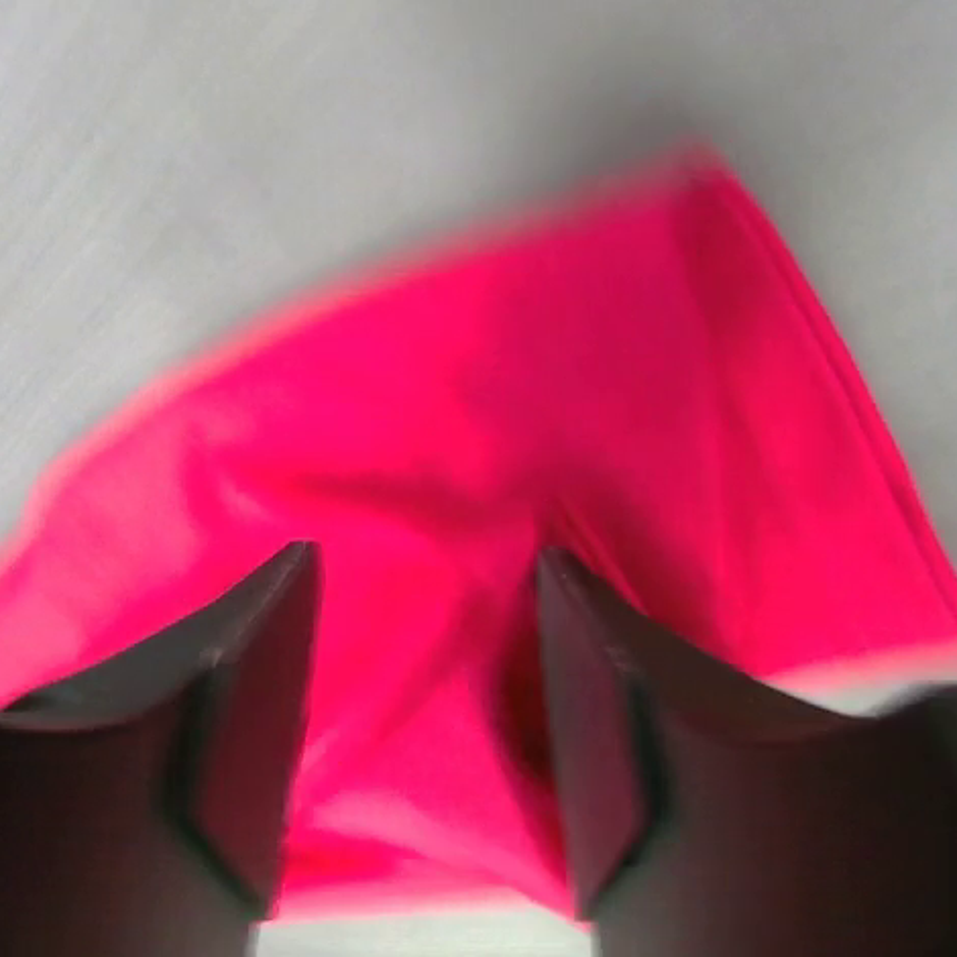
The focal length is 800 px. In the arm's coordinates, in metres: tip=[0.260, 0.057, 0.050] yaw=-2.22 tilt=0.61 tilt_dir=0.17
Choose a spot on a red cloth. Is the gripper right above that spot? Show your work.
Red cloth: pixel (620, 381)
Spot straight below the gripper: (475, 509)
Error right in the picture: about 0.025 m
Error up in the picture: about 0.032 m
Picture right, in the arm's axes = (cos(yaw), sin(yaw)) = (cos(-2.22), sin(-2.22)) = (-0.605, -0.797)
Picture up, in the arm's axes = (-sin(yaw), cos(yaw)) = (0.797, -0.605)
Move = error right * picture right + error up * picture up = 0.025 * (-0.605, -0.797) + 0.032 * (0.797, -0.605) = (0.010, -0.039) m
New position = tip + move = (0.260, 0.057) + (0.010, -0.039) = (0.270, 0.018) m
Length of the move = sqrt(0.010^2 + (-0.039)^2) = 0.040 m
Lined up (within 0.02 m)? 0.040 >= 0.02, so no
